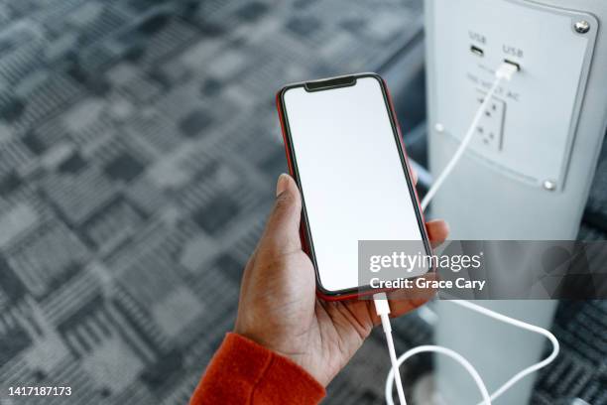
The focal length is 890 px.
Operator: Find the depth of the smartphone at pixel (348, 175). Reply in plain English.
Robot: In camera coordinates, the smartphone at pixel (348, 175) has a depth of 58.6 centimetres.
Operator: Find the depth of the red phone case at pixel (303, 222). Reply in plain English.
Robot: In camera coordinates, the red phone case at pixel (303, 222) has a depth of 57.3 centimetres.
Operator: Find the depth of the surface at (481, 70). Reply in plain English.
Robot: In camera coordinates, the surface at (481, 70) has a depth of 53.8 centimetres.
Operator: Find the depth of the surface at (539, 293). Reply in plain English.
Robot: In camera coordinates, the surface at (539, 293) has a depth of 63.9 centimetres.
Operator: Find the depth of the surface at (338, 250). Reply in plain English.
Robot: In camera coordinates, the surface at (338, 250) has a depth of 56.9 centimetres.
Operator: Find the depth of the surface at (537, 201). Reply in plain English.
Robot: In camera coordinates, the surface at (537, 201) has a depth of 57.8 centimetres.
